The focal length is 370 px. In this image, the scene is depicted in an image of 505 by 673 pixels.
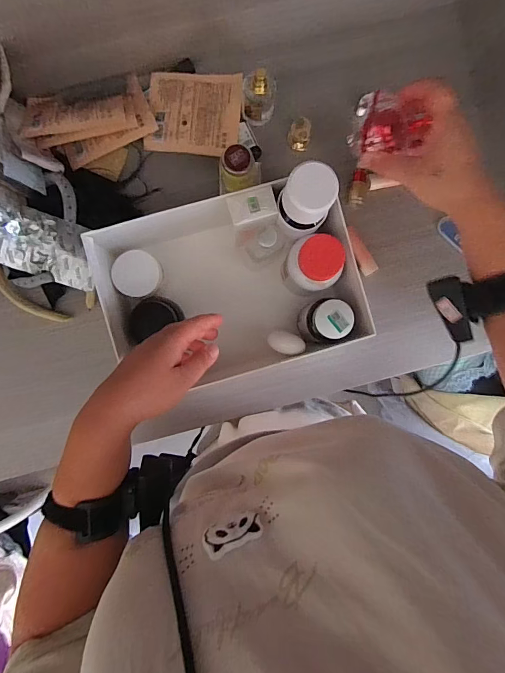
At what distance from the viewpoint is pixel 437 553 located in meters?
0.205

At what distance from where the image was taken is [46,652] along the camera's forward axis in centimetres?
28.4

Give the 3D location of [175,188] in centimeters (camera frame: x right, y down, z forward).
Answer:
(-11.0, -21.1, 53.7)

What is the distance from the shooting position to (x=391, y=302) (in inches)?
21.50

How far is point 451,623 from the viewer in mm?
179

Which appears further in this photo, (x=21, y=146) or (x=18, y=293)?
(x=18, y=293)

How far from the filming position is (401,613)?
0.188 meters

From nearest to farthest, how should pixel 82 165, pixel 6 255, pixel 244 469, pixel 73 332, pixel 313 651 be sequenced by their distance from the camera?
pixel 313 651 → pixel 244 469 → pixel 6 255 → pixel 82 165 → pixel 73 332

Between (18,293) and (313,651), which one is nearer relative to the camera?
(313,651)

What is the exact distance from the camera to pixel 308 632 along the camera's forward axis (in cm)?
20.0

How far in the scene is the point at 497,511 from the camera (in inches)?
8.87

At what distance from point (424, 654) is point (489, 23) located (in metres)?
0.655

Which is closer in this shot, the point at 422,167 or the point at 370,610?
the point at 370,610

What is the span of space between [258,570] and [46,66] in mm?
610

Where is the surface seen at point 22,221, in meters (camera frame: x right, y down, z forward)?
(-0.272, -0.137, 0.444)

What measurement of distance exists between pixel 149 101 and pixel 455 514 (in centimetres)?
56.5

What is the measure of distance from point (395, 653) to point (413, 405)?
0.789 m

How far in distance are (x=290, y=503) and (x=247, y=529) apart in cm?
3.5

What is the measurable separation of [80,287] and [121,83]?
27.9 cm

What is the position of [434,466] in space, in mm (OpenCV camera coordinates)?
(129, 92, 266)

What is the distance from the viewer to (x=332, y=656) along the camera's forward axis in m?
0.186

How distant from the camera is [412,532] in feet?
0.709

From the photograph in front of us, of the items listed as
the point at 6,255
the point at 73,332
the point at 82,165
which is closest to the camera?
the point at 6,255
